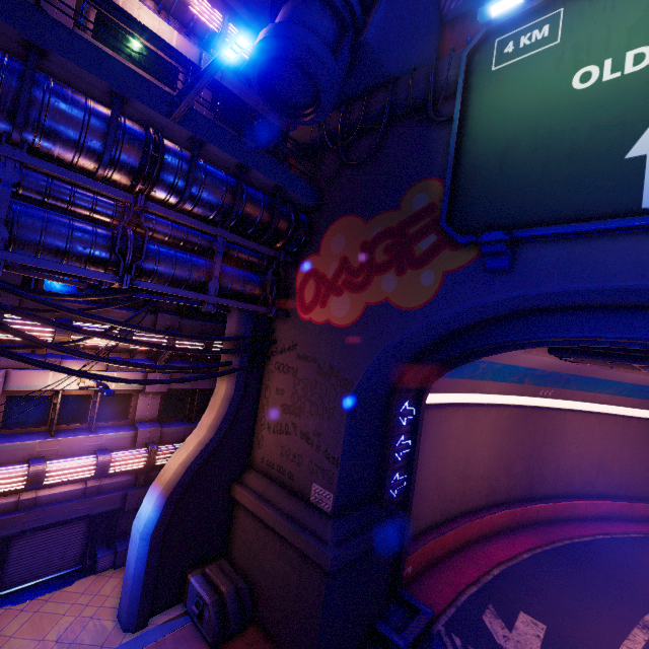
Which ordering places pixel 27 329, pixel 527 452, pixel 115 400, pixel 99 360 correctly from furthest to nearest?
pixel 527 452, pixel 115 400, pixel 27 329, pixel 99 360

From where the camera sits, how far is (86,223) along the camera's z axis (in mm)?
8406

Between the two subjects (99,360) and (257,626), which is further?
(257,626)

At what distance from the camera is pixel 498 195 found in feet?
25.0

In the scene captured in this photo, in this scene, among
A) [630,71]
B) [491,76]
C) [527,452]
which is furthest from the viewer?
[527,452]

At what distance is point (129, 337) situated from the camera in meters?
12.0

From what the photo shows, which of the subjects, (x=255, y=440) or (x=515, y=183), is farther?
(x=255, y=440)

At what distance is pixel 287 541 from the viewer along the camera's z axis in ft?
35.6

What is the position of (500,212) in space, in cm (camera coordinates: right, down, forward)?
(409, -261, 755)

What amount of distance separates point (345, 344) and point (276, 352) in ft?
11.7

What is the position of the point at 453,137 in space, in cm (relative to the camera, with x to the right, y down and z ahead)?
(336, -486, 842)

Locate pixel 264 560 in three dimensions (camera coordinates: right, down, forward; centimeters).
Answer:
(-213, 833, 1146)

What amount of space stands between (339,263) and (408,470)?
9.11m

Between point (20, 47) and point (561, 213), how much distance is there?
38.7 feet

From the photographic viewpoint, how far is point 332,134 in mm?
12352

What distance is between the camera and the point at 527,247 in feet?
25.1

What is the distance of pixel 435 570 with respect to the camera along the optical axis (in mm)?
15531

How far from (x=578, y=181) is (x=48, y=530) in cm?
1896

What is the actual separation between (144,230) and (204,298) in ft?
8.18

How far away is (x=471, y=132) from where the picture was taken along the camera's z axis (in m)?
8.28

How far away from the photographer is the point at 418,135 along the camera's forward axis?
10078 millimetres

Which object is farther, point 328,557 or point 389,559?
point 389,559

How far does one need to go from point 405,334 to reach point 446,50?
11.1 m
